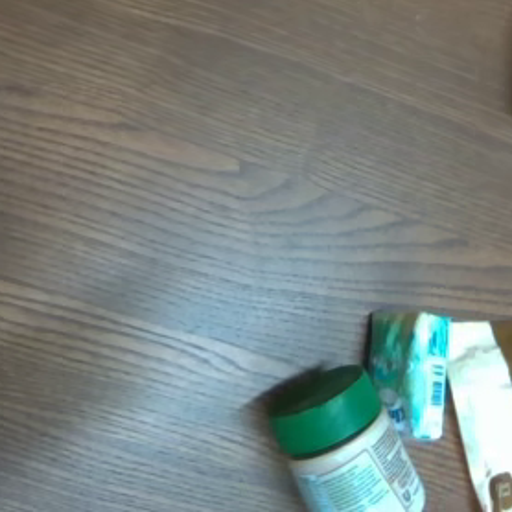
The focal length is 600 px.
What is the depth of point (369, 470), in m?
0.330
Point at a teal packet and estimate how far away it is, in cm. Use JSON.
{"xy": [409, 334], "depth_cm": 37.8}
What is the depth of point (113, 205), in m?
0.393
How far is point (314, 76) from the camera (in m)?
0.455
